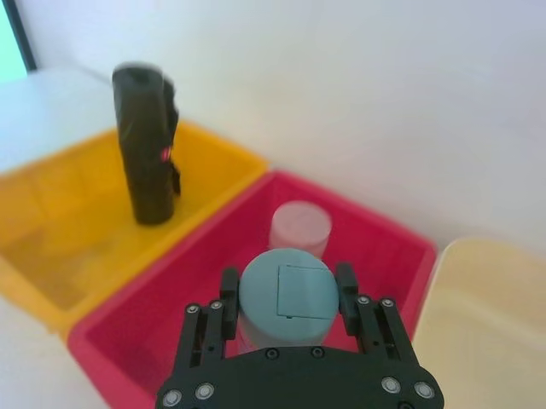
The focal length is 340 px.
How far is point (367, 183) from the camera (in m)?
0.40
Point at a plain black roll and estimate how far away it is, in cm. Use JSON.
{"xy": [147, 114], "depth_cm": 27.1}
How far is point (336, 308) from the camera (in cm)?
15.2
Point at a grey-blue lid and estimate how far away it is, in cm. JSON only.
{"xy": [287, 287], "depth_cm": 15.5}
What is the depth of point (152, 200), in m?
0.34
